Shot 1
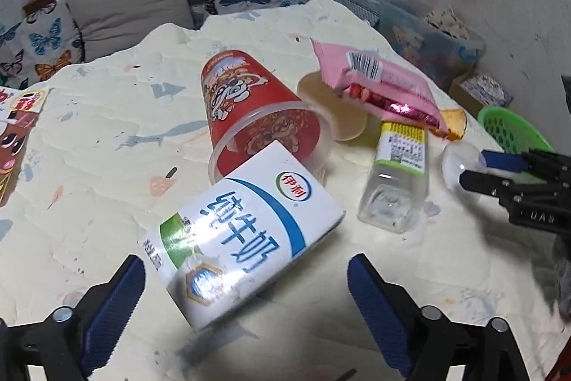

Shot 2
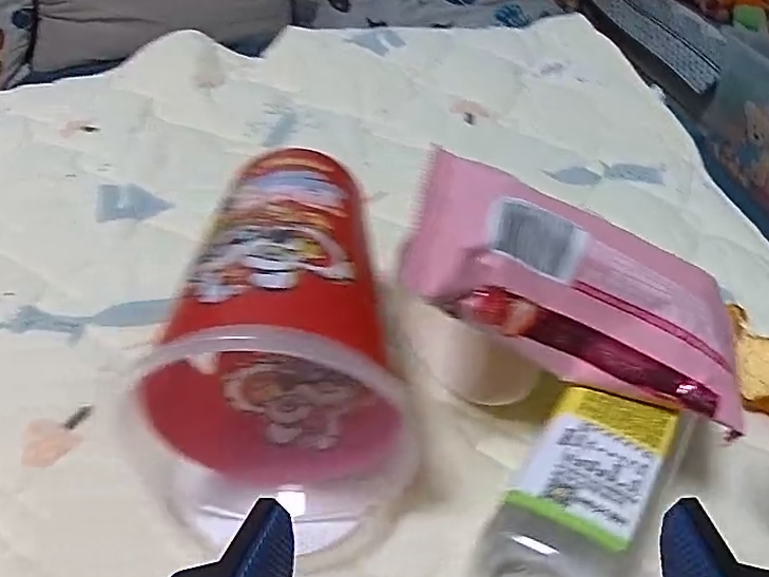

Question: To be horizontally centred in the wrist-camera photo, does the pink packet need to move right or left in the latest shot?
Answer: left

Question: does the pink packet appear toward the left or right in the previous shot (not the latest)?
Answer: right

